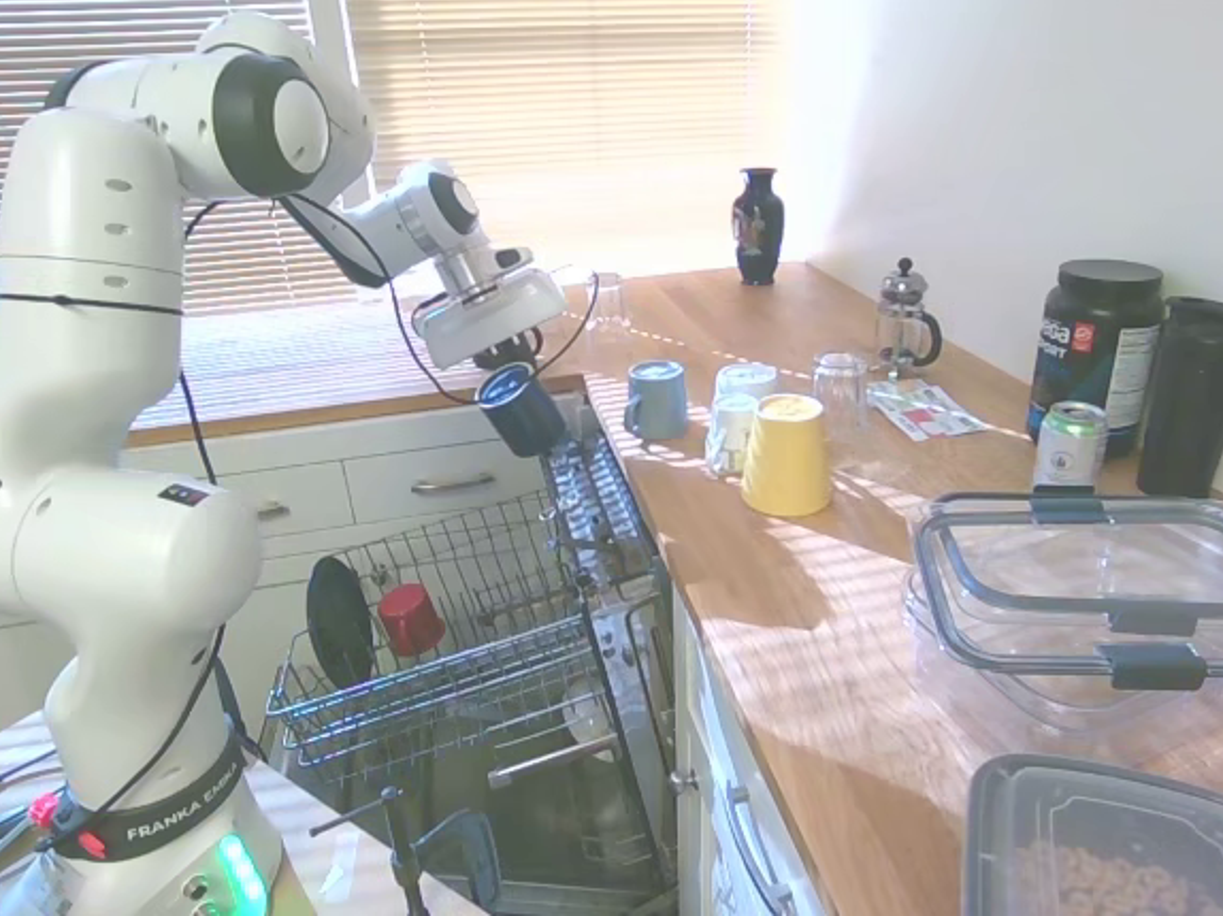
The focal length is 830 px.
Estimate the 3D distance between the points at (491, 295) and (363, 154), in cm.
32.5
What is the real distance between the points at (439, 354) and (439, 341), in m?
0.017
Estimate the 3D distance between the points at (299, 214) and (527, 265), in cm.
30.8
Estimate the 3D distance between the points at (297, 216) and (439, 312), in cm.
27.0
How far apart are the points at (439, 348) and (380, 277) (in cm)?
13.5
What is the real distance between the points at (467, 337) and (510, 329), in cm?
5.9
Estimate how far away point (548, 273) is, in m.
1.092
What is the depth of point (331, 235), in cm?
93.0
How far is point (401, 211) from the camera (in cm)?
98.4
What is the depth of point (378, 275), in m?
1.020
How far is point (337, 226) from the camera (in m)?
0.934
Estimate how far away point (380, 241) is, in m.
0.992
